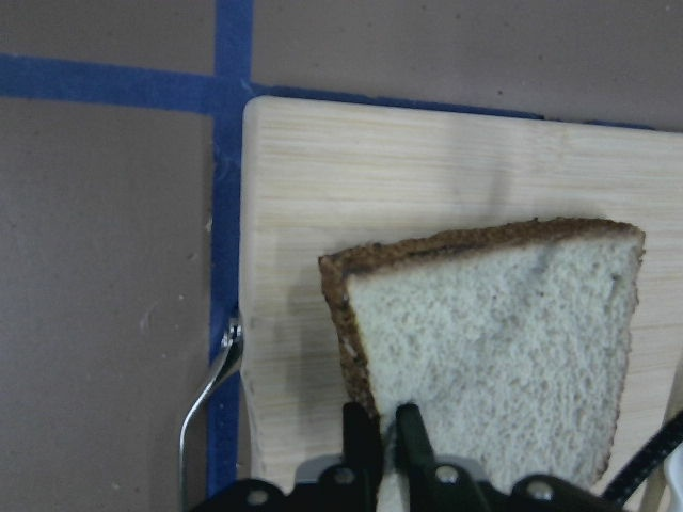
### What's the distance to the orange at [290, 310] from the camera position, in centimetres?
Orange not visible

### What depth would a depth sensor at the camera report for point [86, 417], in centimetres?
About 14.5 centimetres

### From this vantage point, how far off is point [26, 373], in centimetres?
About 13.7 centimetres

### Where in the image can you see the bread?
[491, 340]

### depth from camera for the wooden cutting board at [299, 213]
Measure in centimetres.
About 13.5 centimetres

